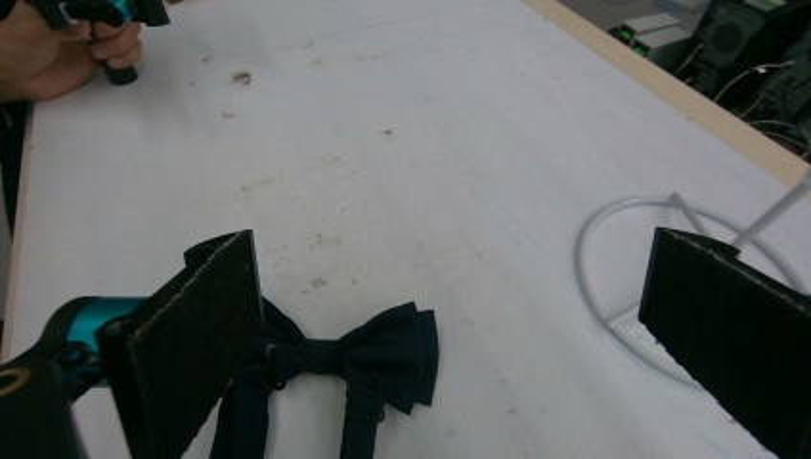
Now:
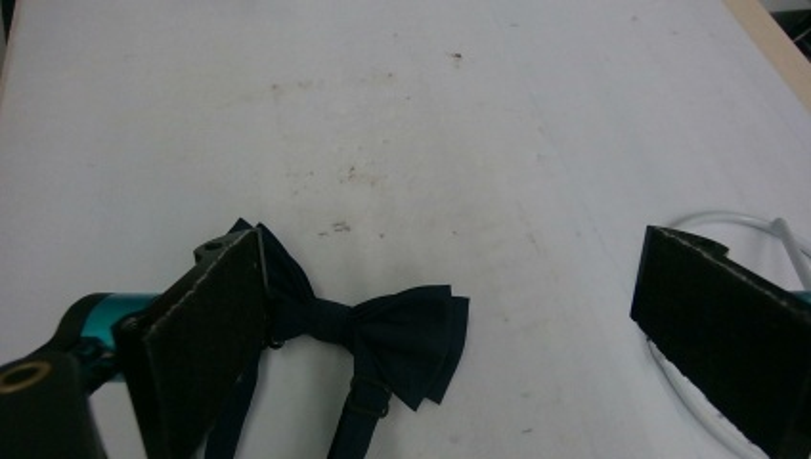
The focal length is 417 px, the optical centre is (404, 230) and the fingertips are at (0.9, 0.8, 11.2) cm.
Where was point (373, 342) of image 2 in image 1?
[360, 363]
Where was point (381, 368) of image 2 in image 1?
[371, 382]
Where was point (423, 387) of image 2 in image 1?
[412, 392]
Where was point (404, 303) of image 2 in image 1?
[378, 324]
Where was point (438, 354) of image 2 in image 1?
[418, 361]
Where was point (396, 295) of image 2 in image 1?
[371, 320]
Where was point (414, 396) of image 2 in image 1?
[405, 402]
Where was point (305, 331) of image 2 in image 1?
[302, 369]
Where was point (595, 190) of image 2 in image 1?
[523, 206]
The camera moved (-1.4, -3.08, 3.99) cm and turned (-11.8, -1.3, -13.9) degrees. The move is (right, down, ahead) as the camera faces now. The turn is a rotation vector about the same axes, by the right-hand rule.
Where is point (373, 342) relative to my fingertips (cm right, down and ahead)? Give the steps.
Match in image 1: (360, 363)
Lens distortion: small
Without the rotation = (360, 363) rotated by (11.8, 1.3, 13.9) degrees = (352, 261)
Parallax in y = 261 - 342 = -81 px
Pixels from centre = 261 - 230 = 31 px
Depth = (focal length × move down - pixels from centre × move ahead) / parallax = (417 × (-3.08) - 31 × 3.99) / (-81) = (-1284.36 - 123.69) / (-81) = -1408.05 / (-81) = 17.4 cm
Right of the camera = (x - centre x) × depth / focal length = (373 - 404) × 17.4 / 417 = -1.3 cm
Down from the camera = (y - centre y) × depth / focal length = (342 - 230) × 17.4 / 417 = 4.7 cm
From the fingertips = (right, down, depth) - fingertips = (-1.3, 4.7, 17.4) - (0.9, 0.8, 11.2) = (-2.2, 3.9, 6.2) cm
Would the fingertips close on that exact spot? no
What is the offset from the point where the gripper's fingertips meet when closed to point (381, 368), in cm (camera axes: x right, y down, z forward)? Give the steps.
Match in image 1: (371, 382)
Lens distortion: small
Without the rotation = (371, 382) rotated by (11.8, 1.3, 13.9) degrees = (358, 280)
Parallax in y = 280 - 368 = -88 px
Pixels from centre = 280 - 230 = 50 px
Depth = (focal length × move down - pixels from centre × move ahead) / parallax = (417 × (-3.08) - 50 × 3.99) / (-88) = (-1284.36 - 199.5) / (-88) = -1483.86 / (-88) = 16.9 cm
Right of the camera = (x - centre x) × depth / focal length = (381 - 404) × 16.9 / 417 = -0.9 cm
Down from the camera = (y - centre y) × depth / focal length = (368 - 230) × 16.9 / 417 = 5.6 cm
From the fingertips = (right, down, depth) - fingertips = (-0.9, 5.6, 16.9) - (0.9, 0.8, 11.2) = (-1.8, 4.8, 5.7) cm
Would the fingertips close on that exact spot? no
